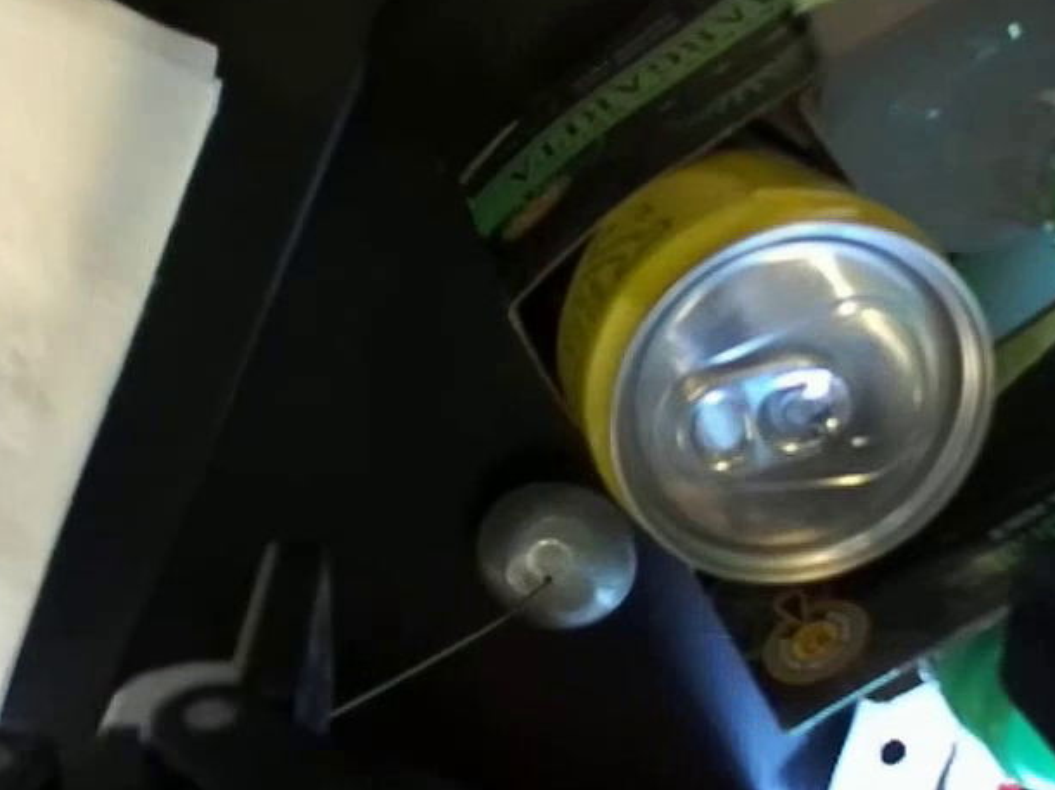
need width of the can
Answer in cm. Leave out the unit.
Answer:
5
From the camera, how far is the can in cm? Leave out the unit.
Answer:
18
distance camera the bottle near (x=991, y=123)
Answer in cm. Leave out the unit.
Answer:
21
